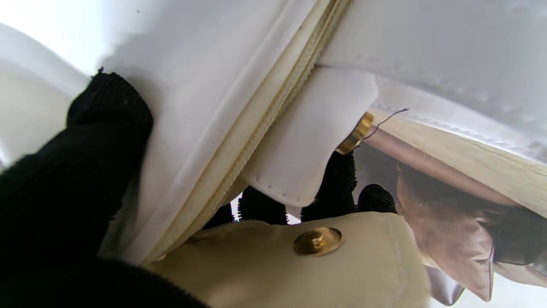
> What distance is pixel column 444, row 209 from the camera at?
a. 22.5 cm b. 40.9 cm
b
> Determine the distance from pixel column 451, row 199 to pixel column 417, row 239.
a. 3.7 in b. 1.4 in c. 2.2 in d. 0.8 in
a
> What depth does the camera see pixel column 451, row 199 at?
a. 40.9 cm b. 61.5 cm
a
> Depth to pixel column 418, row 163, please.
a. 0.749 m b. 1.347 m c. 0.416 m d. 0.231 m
c
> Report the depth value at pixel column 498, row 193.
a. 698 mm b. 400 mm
b
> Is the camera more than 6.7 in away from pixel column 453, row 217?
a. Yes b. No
a
